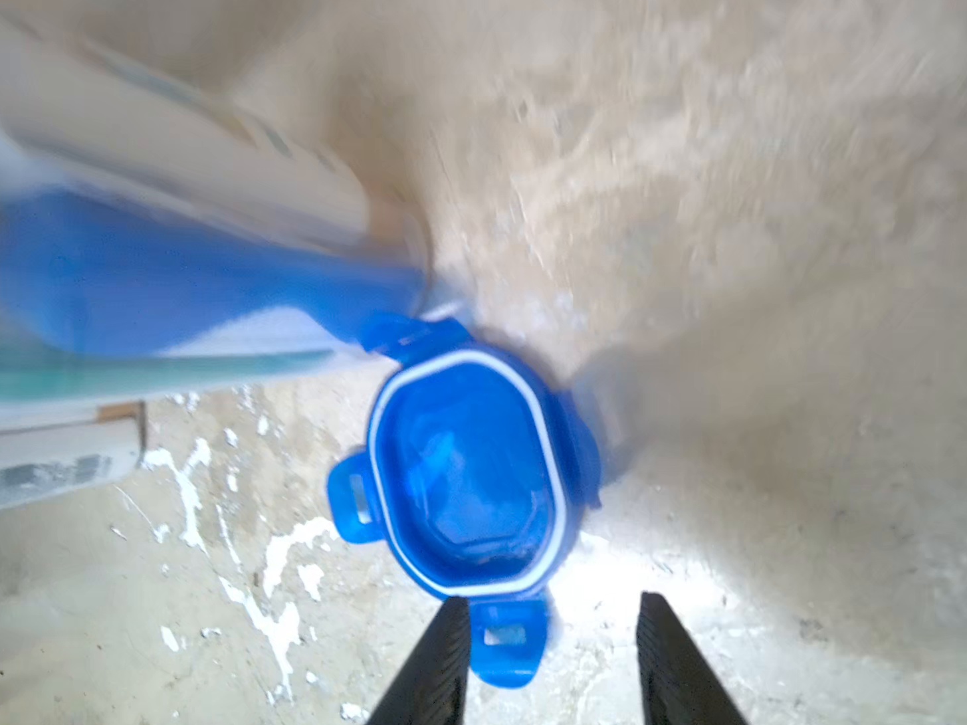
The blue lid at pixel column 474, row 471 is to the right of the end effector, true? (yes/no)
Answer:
No
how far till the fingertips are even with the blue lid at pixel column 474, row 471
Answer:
Estimated 6.3 cm.
